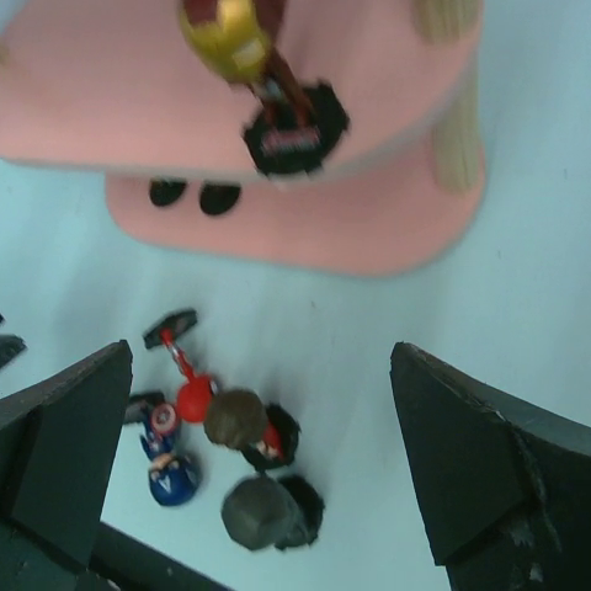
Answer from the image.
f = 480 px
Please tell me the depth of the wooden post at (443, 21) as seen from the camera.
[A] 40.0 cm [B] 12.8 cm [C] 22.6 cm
C

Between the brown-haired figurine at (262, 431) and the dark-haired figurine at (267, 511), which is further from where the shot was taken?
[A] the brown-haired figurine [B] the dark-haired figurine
A

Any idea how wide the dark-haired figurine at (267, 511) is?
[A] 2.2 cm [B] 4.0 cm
B

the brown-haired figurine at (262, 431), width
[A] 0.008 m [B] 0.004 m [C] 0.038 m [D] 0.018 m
C

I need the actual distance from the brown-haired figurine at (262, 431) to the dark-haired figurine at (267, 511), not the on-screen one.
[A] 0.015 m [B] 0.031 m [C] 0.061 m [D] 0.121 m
C

